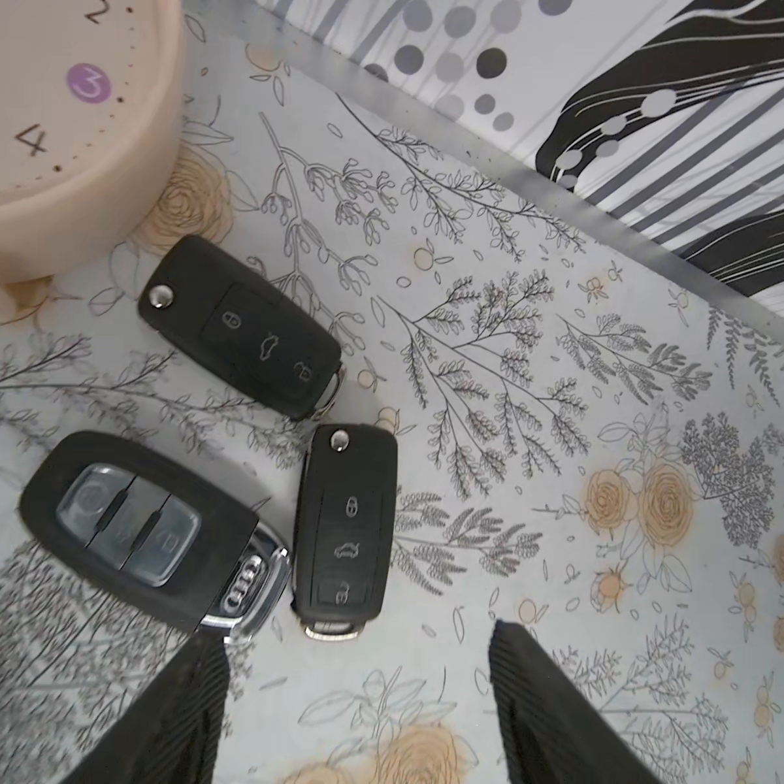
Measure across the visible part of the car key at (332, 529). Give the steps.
Actual size ≈ 3.5 cm
Opposite edges: (294, 526), (393, 535)
Apparent size = √((393 - 294)² + (535 - 526)²) = 99 px
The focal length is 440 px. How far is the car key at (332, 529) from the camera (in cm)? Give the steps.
Depth = focal length × actual size / apparent size = 440 × 3.5 / 99 = 15.6 cm
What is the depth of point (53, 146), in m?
0.115
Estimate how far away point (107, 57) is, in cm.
12.1
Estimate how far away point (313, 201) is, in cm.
17.3
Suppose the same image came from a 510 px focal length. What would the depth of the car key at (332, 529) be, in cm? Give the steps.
Depth = focal length × actual size / apparent size = 510 × 3.5 / 99 = 18.0 cm
